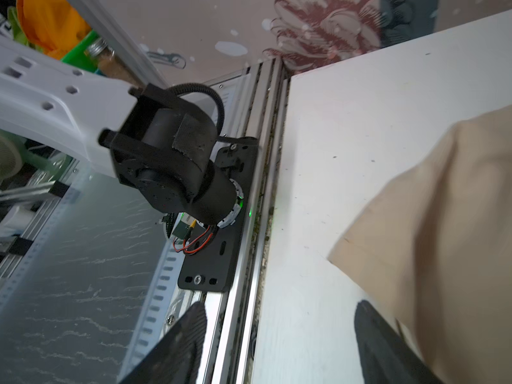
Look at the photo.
To line up with the aluminium rail @ (257, 198), the gripper must shift left.
The camera is separated from the aluminium rail @ (257, 198) by 29.3 centimetres.
